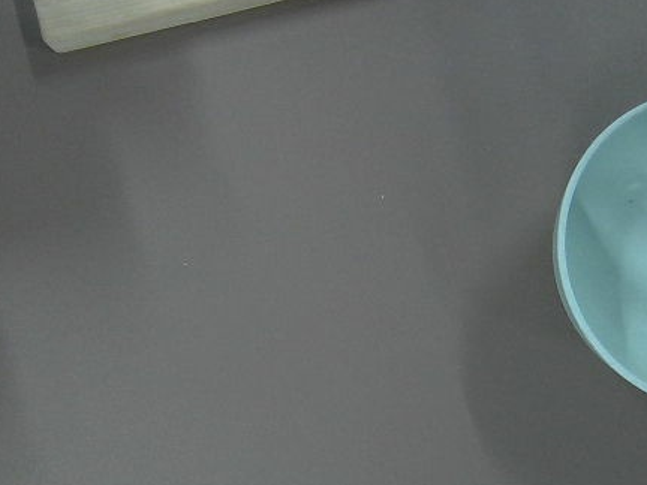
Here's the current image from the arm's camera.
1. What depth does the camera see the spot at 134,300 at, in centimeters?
33 centimeters.
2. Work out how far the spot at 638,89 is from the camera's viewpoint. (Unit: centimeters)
34 centimeters.
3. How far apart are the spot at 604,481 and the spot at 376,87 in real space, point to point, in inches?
9 inches.
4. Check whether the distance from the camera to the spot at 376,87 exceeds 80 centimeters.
No.
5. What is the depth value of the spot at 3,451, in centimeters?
32 centimeters.
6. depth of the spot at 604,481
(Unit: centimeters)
32 centimeters.
